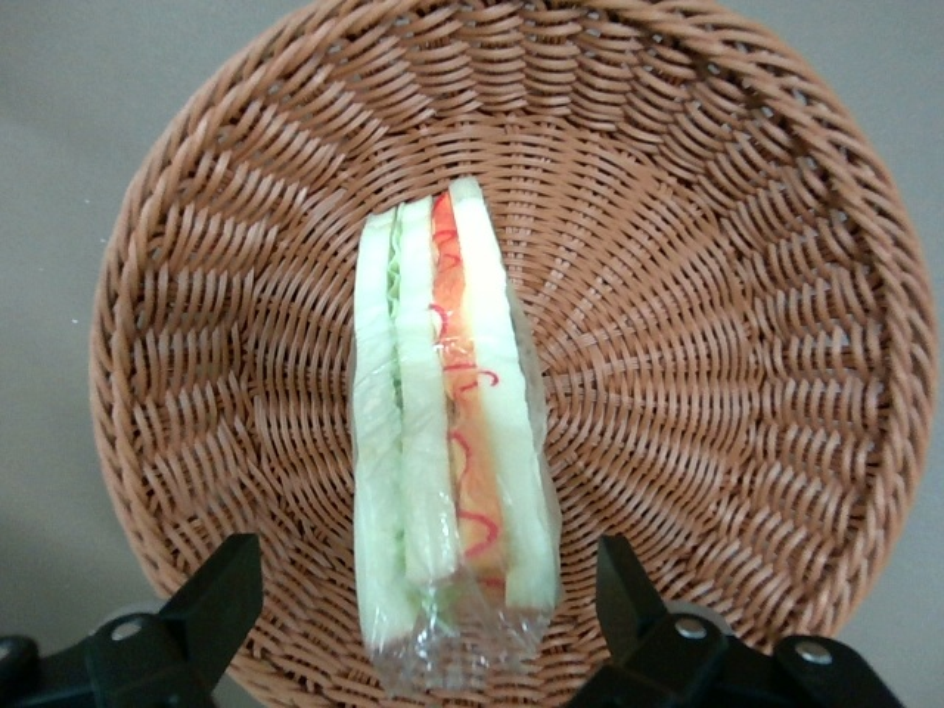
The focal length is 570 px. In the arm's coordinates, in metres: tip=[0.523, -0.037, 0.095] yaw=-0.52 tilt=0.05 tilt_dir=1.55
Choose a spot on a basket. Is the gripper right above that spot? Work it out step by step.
Basket: pixel (708, 294)
Going straight down, the gripper lands at: (433, 544)
Error right in the picture ≈ 0.105 m
Error up in the picture ≈ 0.070 m
Picture right, in the arm's axes = (cos(yaw), sin(yaw)) = (cos(-0.52), sin(-0.52)) = (0.868, -0.497)
Picture up, in the arm's axes = (-sin(yaw), cos(yaw)) = (0.497, 0.868)
Move = error right * picture right + error up * picture up = 0.105 * (0.868, -0.497) + 0.070 * (0.497, 0.868) = (0.126, 0.009) m
New position = tip + move = (0.523, -0.037) + (0.126, 0.009) = (0.649, -0.028) m
Length of the move = sqrt(0.126^2 + 0.009^2) = 0.126 m
Lined up (within 0.02 m)? 0.126 >= 0.02, so no
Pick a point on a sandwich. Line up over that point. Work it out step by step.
Sandwich: pixel (443, 456)
Going straight down, the gripper lands at: (433, 544)
Error right in the picture ≈ 0.005 m
Error up in the picture ≈ 0.030 m
Picture right, in the arm's axes = (cos(yaw), sin(yaw)) = (cos(-0.52), sin(-0.52)) = (0.868, -0.497)
Picture up, in the arm's axes = (-sin(yaw), cos(yaw)) = (0.497, 0.868)
Move = error right * picture right + error up * picture up = 0.005 * (0.868, -0.497) + 0.030 * (0.497, 0.868) = (0.019, 0.024) m
New position = tip + move = (0.523, -0.037) + (0.019, 0.024) = (0.542, -0.013) m
Length of the move = sqrt(0.019^2 + 0.024^2) = 0.031 m
Lined up already (within 0.02 m)? 0.031 >= 0.02, so no
